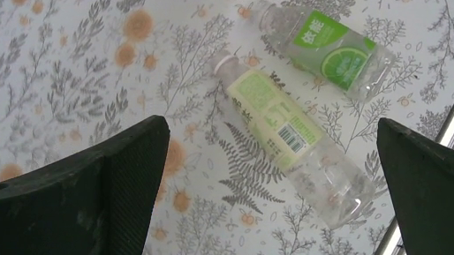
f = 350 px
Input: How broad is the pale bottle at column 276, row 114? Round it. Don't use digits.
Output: Two inches
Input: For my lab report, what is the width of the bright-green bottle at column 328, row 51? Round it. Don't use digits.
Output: Two inches
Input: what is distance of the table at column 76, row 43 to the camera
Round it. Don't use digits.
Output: Eighteen inches
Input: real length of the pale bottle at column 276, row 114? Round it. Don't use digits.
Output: Eight inches
